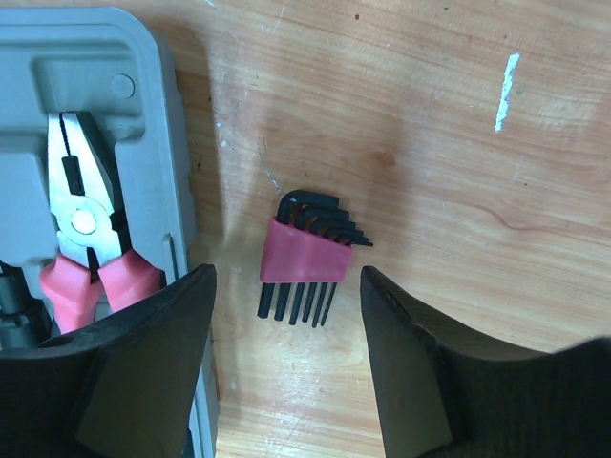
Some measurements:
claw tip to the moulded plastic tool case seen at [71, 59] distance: 107 millimetres
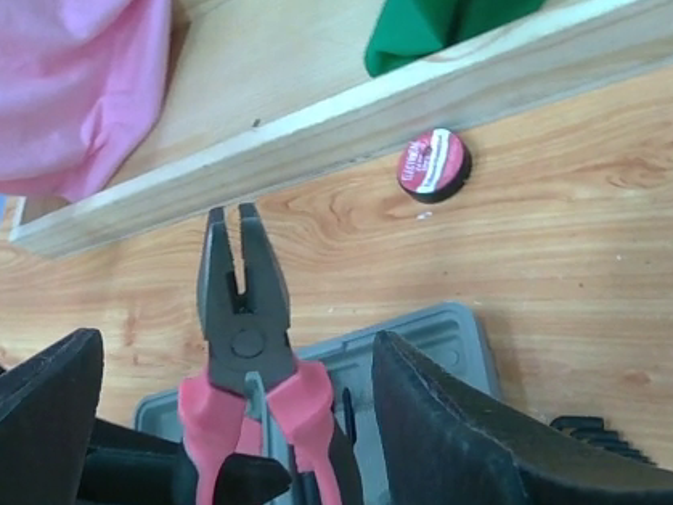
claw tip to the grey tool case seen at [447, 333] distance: 198 millimetres
